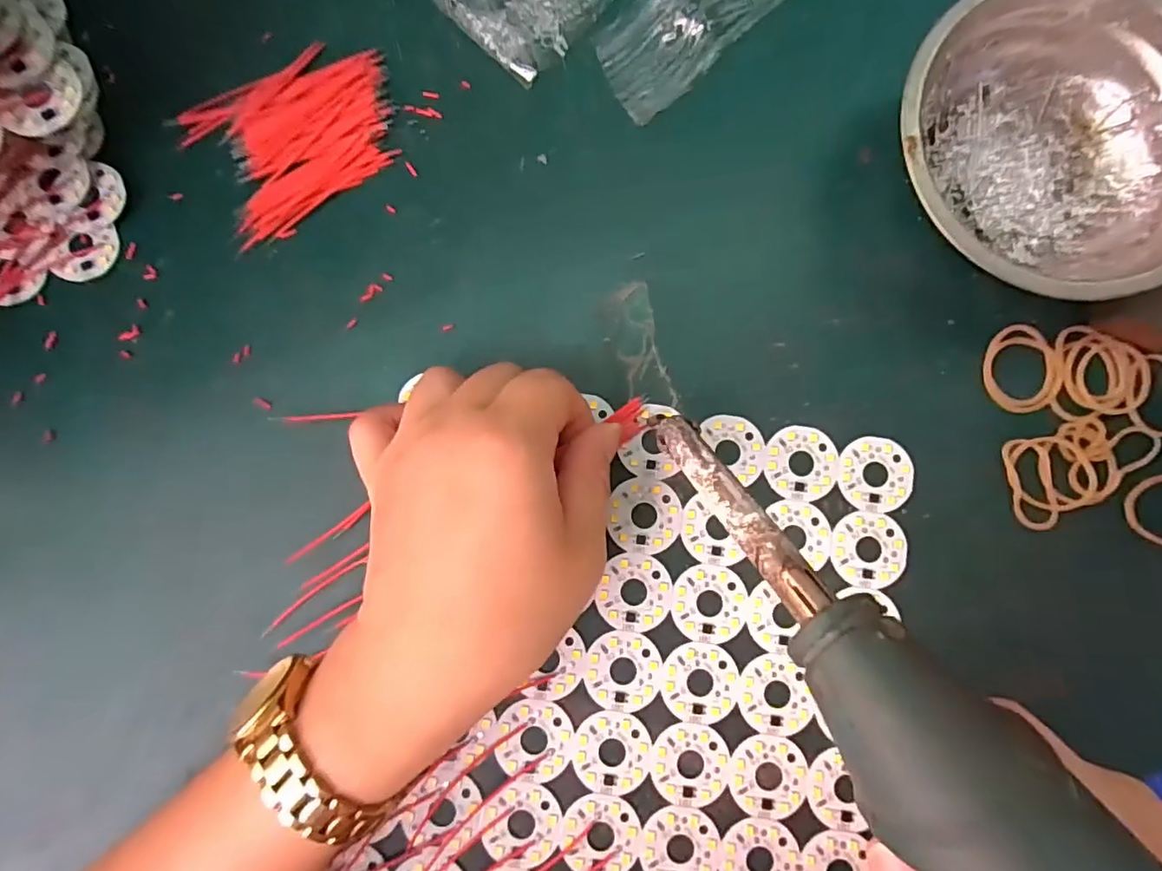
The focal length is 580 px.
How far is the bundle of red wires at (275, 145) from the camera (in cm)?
25.2
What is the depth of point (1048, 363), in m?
0.244
